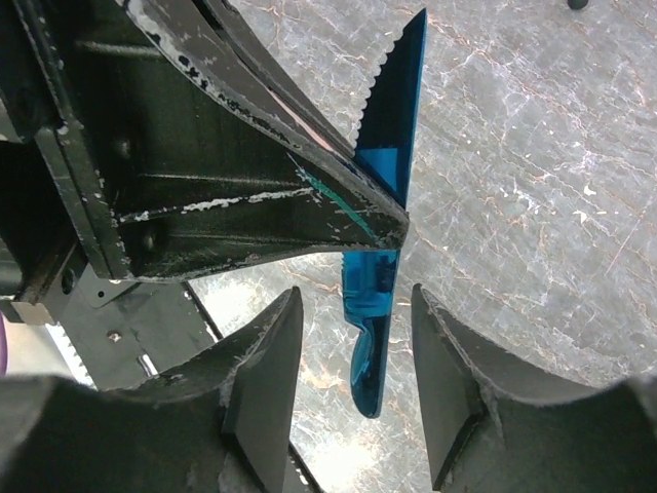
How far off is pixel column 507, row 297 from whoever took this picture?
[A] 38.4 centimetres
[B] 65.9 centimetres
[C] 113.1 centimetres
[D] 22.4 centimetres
A
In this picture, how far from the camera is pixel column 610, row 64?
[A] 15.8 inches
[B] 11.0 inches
A
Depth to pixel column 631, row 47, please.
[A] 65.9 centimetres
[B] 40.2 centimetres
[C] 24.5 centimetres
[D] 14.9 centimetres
B
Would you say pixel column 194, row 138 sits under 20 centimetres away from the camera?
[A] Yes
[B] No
A
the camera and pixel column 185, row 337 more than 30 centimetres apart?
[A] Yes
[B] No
A
